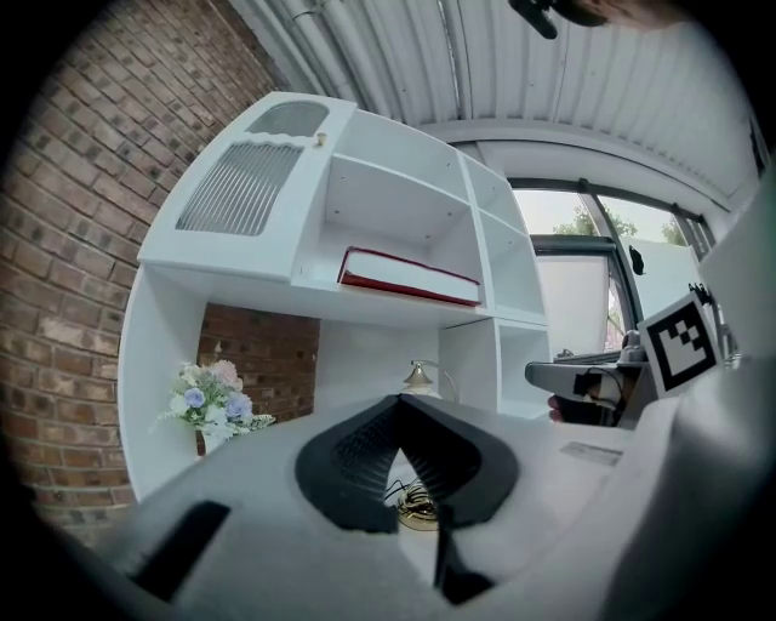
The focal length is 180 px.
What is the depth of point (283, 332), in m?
0.75
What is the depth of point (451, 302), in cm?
34.0
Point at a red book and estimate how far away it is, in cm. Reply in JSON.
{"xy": [408, 275], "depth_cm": 29.6}
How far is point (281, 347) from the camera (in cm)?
73.6
